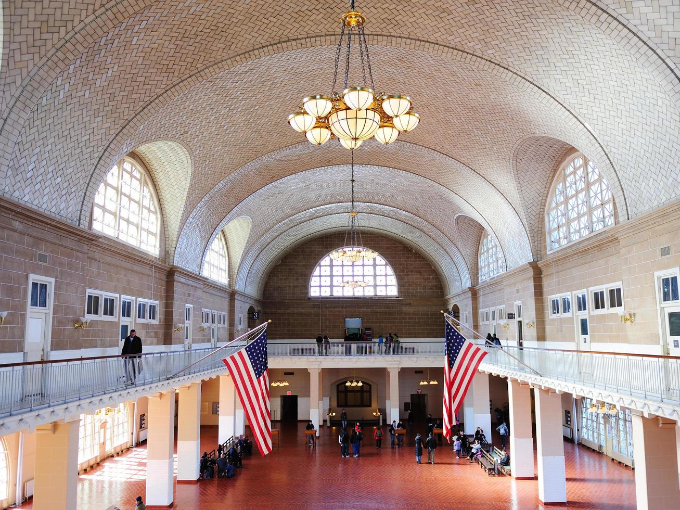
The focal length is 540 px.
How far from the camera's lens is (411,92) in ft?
54.1

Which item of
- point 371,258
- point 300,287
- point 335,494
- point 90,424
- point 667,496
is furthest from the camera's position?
point 300,287

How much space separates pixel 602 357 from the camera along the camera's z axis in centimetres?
1191

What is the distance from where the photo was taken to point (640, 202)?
1255 centimetres

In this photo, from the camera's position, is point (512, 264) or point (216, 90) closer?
point (216, 90)

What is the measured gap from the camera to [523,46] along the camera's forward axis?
12.4 meters

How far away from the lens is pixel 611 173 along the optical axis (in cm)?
1329

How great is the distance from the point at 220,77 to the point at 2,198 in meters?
6.53

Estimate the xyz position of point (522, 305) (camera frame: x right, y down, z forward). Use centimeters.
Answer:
(743, 207, 2176)

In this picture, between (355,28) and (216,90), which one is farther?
(216,90)

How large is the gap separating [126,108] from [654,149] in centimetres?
1224

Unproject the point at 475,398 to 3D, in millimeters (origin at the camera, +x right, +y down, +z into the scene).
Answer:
(6775, 7147, 26632)

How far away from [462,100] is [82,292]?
39.0ft

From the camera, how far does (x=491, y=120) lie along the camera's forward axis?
16.5m

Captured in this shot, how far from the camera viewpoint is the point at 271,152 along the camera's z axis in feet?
66.5

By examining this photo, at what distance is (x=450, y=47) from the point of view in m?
13.2

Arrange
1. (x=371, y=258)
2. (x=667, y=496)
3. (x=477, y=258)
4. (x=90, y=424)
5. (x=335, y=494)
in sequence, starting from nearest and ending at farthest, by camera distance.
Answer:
(x=667, y=496), (x=335, y=494), (x=90, y=424), (x=371, y=258), (x=477, y=258)

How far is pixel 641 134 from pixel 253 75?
998cm

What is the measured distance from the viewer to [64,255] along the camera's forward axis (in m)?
12.9

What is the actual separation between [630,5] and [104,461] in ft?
77.0

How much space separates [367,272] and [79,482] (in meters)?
23.1

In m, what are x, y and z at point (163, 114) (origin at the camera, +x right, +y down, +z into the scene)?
(-4.83, -3.85, 14.81)
